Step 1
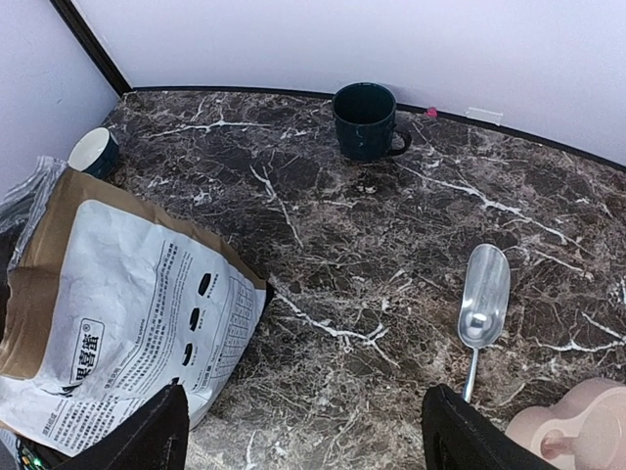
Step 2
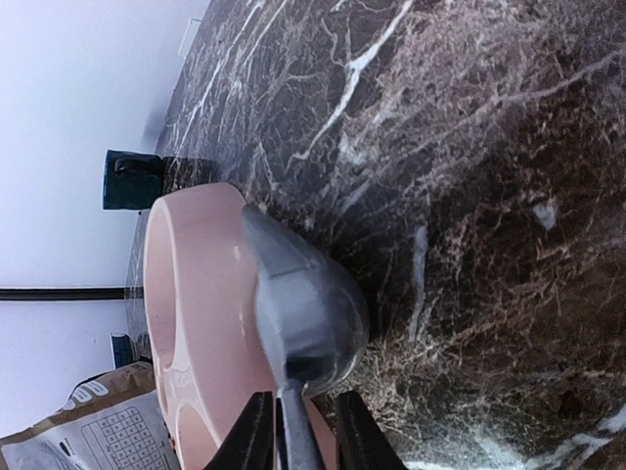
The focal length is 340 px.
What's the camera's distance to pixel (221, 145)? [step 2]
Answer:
Relative to the camera, pixel (221, 145) sits at a depth of 27 centimetres.
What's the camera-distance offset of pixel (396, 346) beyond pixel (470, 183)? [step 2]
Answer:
Along the optical axis, pixel (396, 346) is offset behind pixel (470, 183) by 2 centimetres.
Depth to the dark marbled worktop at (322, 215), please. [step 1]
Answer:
The dark marbled worktop at (322, 215) sits 46 centimetres from the camera.
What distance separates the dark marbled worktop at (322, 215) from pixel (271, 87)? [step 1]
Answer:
The straight-line distance between the dark marbled worktop at (322, 215) and pixel (271, 87) is 32 centimetres.
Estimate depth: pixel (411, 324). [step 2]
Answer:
Pixel (411, 324) sits 12 centimetres from the camera.
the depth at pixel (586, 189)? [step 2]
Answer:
From the lens, pixel (586, 189) is about 7 centimetres away.
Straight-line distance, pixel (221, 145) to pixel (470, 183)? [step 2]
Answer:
Pixel (221, 145) and pixel (470, 183) are 22 centimetres apart.
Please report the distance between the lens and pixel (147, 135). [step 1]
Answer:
Seen from the camera, pixel (147, 135) lies at a depth of 62 centimetres.
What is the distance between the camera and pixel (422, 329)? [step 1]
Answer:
Pixel (422, 329) appears at a camera distance of 37 centimetres.
